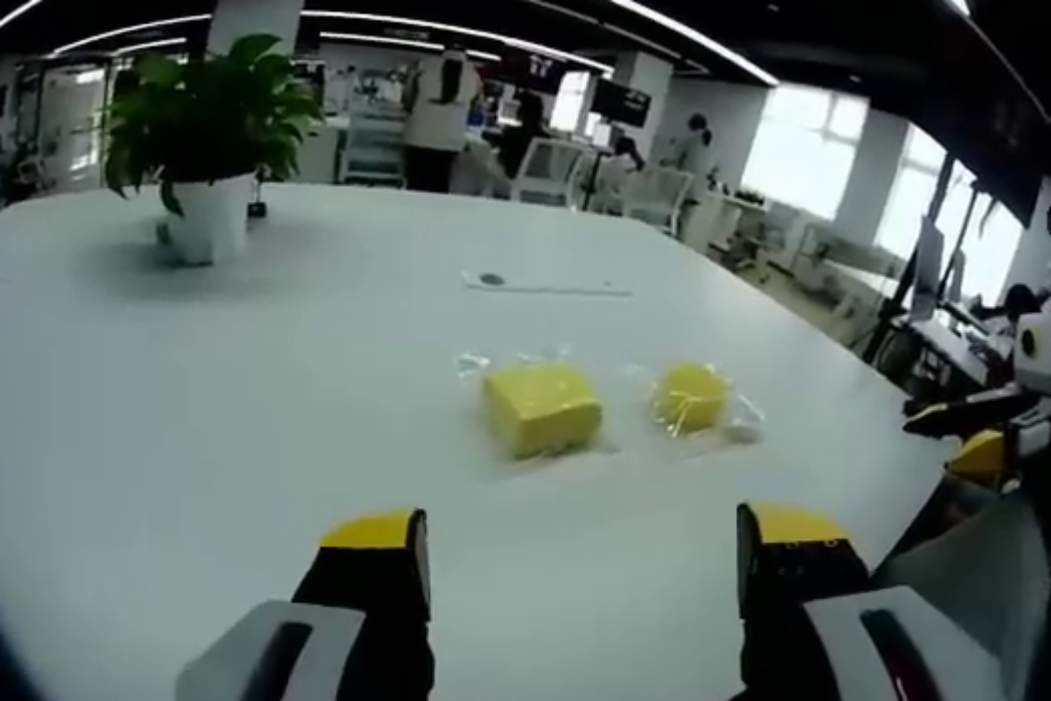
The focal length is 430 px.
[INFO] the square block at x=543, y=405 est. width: 0.098 meters
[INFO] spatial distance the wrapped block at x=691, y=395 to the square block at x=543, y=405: 0.166 meters
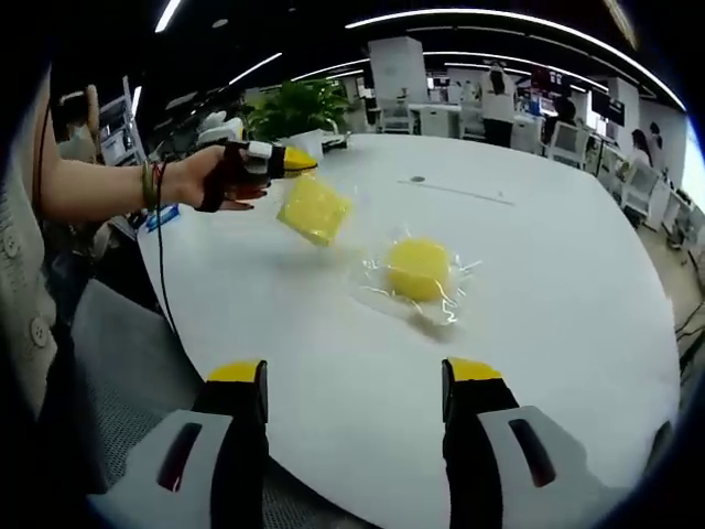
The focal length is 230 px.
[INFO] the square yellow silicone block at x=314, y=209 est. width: 0.086 meters
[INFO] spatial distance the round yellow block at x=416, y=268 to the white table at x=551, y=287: 0.213 meters
